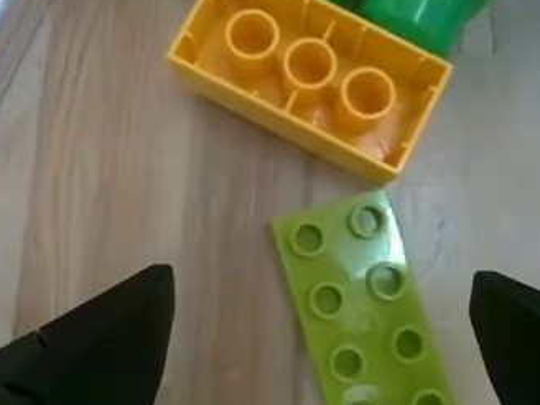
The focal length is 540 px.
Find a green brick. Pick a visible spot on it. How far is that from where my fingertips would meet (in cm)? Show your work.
Where the fingertips would meet: pixel (325, 289), depth ~ 10.9 cm
Green brick: pixel (351, 283), depth ~ 13.9 cm
Forward = object depth - fingertip depth = 13.9 - 10.9 = 3.0 cm
Right of the fingertips ~ 1.0 cm
Down from the fingertips ~ 0.4 cm
Total distance = sqrt(forward**2 + right**2 + down**2) = sqrt(3.0**2 + 1.0**2 + 0.4**2) = 3.2 cm
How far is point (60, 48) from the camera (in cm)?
15.3
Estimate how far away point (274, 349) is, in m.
0.143
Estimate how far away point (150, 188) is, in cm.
14.8
